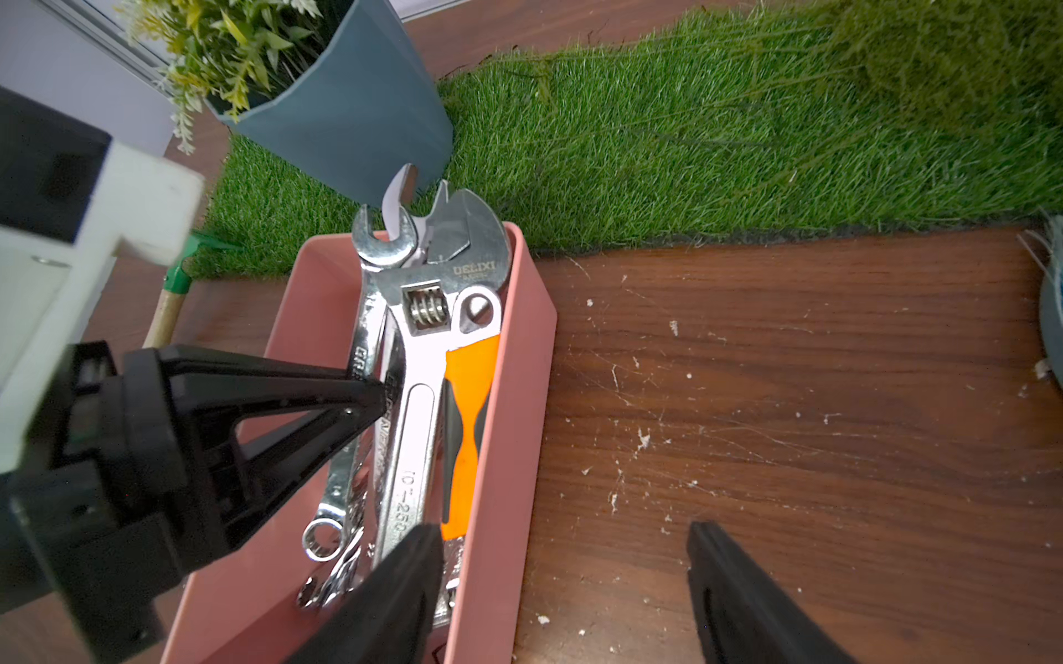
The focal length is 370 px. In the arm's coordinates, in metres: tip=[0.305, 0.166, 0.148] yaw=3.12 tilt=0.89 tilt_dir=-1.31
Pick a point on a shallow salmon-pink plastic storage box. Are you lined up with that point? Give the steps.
Shallow salmon-pink plastic storage box: pixel (506, 403)
Going straight down, the gripper lands at: (620, 517)
Gap right in the picture ≈ -0.041 m
Gap up in the picture ≈ 0.049 m
Picture right, in the arm's axes = (cos(yaw), sin(yaw)) = (cos(3.12), sin(3.12)) = (-1.000, 0.022)
Picture up, in the arm's axes = (-sin(yaw), cos(yaw)) = (-0.022, -1.000)
Move = gap right × picture right + gap up × picture up = -0.041 × (-1.000, 0.022) + 0.049 × (-0.022, -1.000) = (0.040, -0.050) m
New position = tip + move = (0.305, 0.166) + (0.040, -0.050) = (0.345, 0.116) m
Length of the move = √(0.040² + (-0.050)²) = 0.064 m
Lined up (within 0.02 m)? 0.064 ≥ 0.02, so no
